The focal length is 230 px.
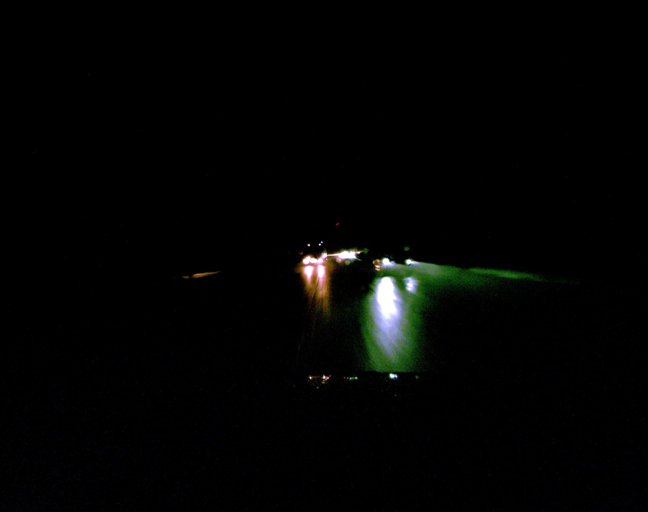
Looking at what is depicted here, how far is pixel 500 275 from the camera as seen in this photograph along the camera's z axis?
10715 millimetres

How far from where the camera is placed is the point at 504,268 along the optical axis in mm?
10711

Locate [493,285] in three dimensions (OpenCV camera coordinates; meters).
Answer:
(8.15, 1.32, 11.04)

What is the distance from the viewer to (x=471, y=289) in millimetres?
9973

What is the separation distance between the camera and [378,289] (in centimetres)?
1088

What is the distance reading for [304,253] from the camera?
172 feet

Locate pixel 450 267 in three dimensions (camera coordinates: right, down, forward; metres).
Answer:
(8.38, 0.63, 15.24)

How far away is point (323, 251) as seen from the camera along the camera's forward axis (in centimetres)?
3796

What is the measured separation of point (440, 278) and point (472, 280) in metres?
2.07

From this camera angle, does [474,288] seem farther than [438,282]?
No

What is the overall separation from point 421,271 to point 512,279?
950 cm

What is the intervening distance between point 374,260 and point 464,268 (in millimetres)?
7730

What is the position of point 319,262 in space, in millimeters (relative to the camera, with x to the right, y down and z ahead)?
(-907, 706, 37696)

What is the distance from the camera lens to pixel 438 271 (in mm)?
16559

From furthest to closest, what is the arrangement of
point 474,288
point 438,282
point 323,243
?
1. point 323,243
2. point 438,282
3. point 474,288

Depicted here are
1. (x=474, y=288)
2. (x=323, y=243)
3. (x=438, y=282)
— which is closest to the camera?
(x=474, y=288)

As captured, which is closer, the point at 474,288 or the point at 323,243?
the point at 474,288

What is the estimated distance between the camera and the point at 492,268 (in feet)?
37.4

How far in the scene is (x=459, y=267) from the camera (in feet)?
46.2

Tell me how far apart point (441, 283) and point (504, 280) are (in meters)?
2.78

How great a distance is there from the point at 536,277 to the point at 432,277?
261 inches

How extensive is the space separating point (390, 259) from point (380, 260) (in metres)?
0.90
